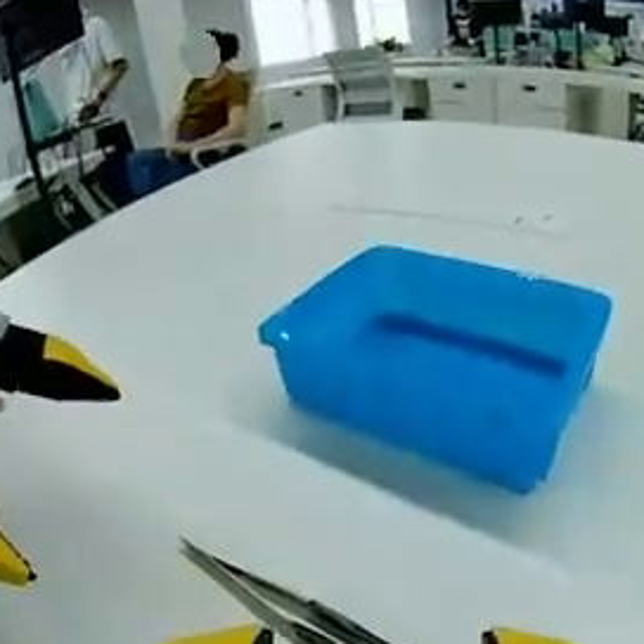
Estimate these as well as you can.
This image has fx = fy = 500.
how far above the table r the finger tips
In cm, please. 6.7cm.
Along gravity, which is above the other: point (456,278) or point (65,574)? Point (456,278).
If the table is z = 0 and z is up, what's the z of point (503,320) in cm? 2.4cm.
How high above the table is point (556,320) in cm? 3.3cm.
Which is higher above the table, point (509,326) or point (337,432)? Point (509,326).
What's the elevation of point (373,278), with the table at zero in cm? 3.6cm.
